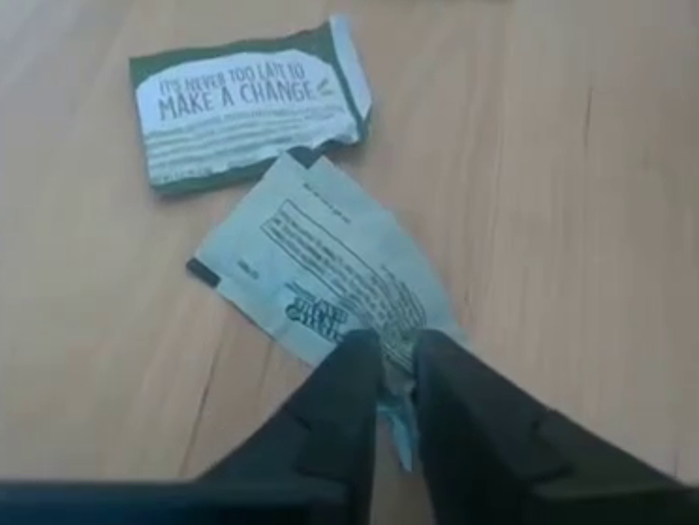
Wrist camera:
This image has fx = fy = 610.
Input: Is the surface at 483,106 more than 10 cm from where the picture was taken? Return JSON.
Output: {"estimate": true}
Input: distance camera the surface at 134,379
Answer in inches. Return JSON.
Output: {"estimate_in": 4.1}
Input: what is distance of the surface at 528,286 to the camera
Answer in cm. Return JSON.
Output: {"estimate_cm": 11.7}
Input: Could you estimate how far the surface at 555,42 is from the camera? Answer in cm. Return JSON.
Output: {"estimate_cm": 14.9}
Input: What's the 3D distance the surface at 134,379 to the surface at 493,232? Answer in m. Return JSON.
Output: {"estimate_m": 0.073}
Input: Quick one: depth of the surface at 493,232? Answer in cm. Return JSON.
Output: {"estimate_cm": 12.2}
